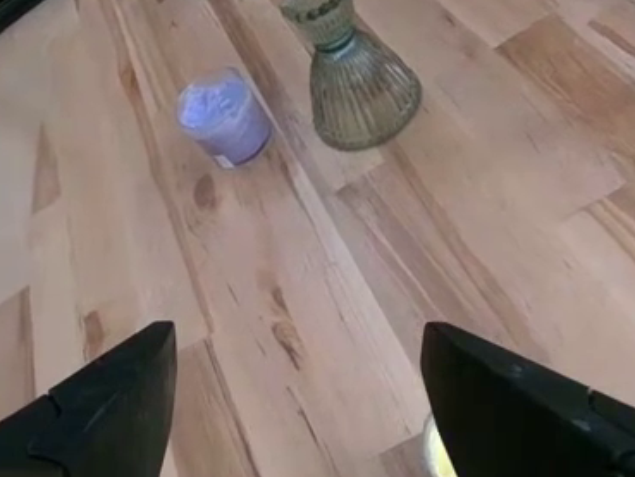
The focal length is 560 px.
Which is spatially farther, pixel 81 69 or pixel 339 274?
pixel 81 69

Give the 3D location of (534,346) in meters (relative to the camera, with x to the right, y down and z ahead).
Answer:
(0.094, 0.048, 0.252)

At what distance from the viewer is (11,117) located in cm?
53.6

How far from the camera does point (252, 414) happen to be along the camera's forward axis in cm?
28.3

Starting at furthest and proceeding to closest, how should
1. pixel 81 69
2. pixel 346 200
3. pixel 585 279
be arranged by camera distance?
pixel 81 69 → pixel 346 200 → pixel 585 279

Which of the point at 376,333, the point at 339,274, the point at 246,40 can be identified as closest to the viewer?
the point at 376,333

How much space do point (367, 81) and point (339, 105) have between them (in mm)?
21

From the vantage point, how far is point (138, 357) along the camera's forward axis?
8.4 centimetres

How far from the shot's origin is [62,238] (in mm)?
410

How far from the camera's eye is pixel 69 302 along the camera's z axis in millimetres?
373

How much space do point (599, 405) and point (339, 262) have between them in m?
0.24

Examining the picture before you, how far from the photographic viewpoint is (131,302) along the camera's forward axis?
351mm

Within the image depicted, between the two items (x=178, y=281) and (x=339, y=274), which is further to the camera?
(x=178, y=281)

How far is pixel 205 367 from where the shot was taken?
306 millimetres

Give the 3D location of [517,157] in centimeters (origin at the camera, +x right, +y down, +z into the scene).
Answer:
(10.2, -4.2, 30.2)

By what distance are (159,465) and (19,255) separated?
0.39 meters

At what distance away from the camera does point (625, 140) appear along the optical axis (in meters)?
0.28

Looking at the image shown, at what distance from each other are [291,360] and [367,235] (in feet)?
0.26

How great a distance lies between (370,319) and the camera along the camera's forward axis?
0.29 m

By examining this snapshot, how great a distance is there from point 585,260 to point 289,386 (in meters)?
0.15

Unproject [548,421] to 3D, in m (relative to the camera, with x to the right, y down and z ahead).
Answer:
(0.028, 0.023, 0.071)
